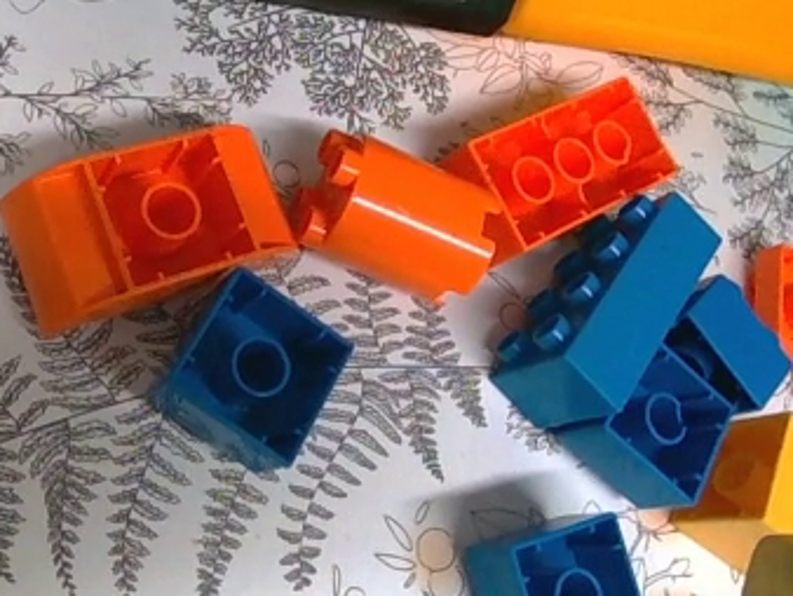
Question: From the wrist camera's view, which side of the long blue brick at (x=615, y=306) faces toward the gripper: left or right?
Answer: left

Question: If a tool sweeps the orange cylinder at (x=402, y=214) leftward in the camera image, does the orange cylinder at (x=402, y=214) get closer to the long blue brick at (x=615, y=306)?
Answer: no

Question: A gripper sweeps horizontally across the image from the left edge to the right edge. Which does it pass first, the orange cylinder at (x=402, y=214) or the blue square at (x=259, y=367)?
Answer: the blue square

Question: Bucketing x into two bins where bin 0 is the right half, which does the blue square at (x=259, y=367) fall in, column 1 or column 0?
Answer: column 1

